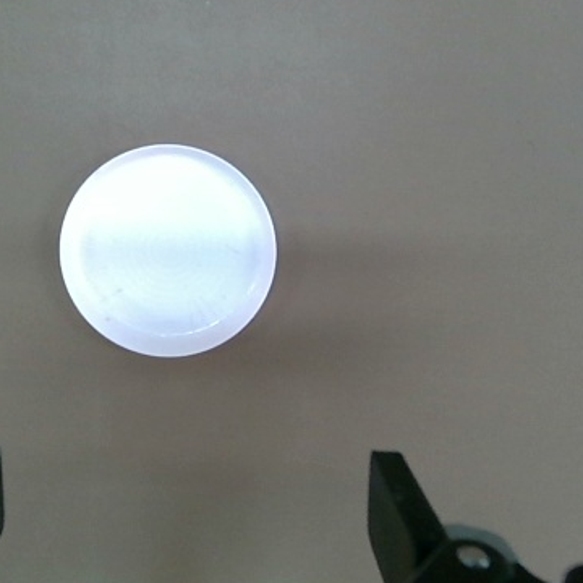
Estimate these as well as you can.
For a 9 centimetres opening, is the white plate seen at (169, 234) narrow enough? Answer: no
